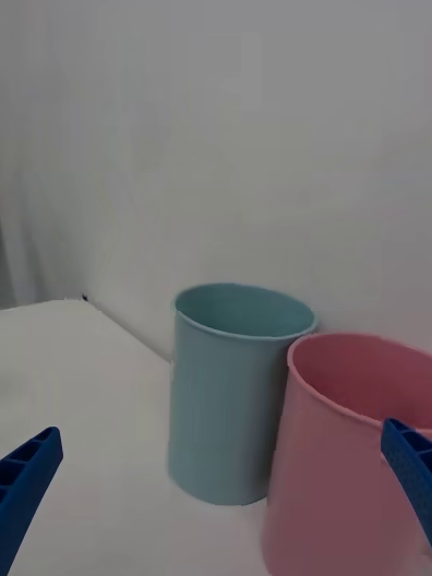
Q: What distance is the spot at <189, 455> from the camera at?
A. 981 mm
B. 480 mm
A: B. 480 mm
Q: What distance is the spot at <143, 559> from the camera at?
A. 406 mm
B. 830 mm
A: A. 406 mm
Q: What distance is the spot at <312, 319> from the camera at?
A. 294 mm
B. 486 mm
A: B. 486 mm
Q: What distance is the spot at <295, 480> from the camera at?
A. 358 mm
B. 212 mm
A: A. 358 mm
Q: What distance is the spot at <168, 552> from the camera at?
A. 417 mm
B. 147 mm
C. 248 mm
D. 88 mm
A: A. 417 mm
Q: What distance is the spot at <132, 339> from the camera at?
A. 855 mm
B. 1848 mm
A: A. 855 mm
